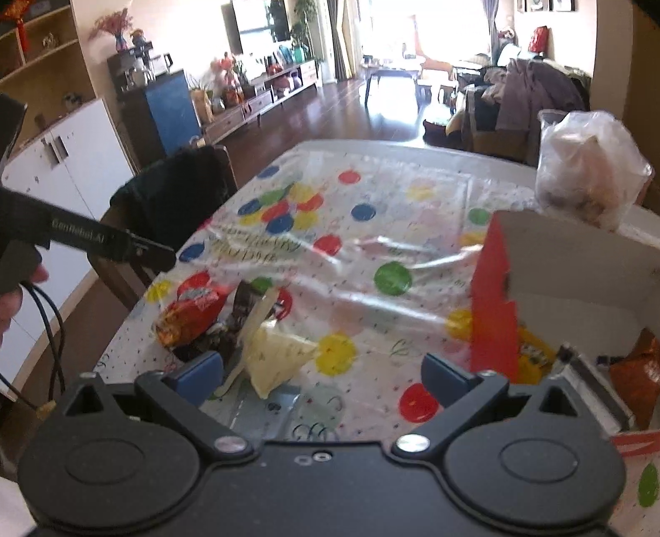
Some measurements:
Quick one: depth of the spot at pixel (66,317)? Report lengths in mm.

~1406 millimetres

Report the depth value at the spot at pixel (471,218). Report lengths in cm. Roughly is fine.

~44 centimetres

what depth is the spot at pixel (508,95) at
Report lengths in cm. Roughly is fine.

~139 centimetres

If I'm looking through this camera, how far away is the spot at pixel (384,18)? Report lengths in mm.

~3379 millimetres

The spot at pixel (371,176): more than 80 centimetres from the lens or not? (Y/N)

N

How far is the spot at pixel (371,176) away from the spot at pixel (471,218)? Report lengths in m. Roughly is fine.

~0.20 metres

